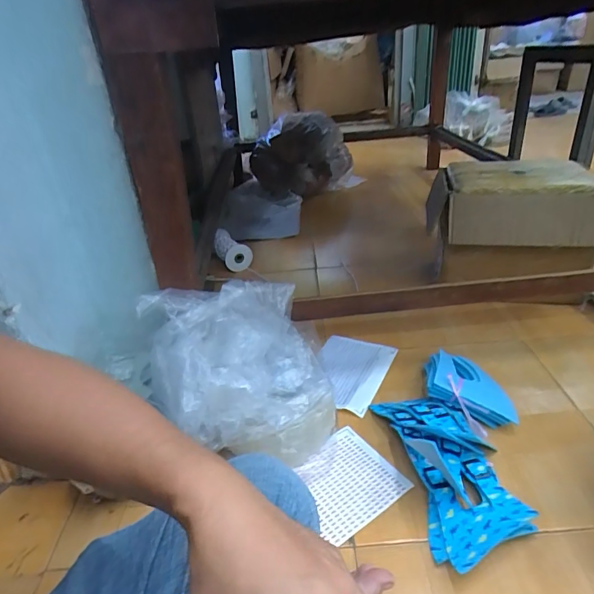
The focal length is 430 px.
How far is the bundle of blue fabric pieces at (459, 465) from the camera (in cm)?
65.4
